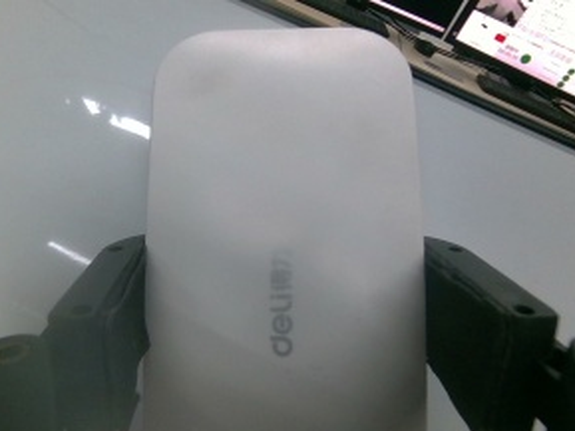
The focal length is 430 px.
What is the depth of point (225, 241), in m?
0.09
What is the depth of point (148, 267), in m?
0.09
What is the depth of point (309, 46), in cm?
9.7
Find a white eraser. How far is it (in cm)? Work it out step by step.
Location: (285, 362)
Edges: (148, 252), (422, 252)
Size in pixels = 422 − 148 = 274 px
True size ≈ 5.7 cm
Distance = focal length × true size / size in pixels = 430 × 5.7 / 274 = 8.9 cm
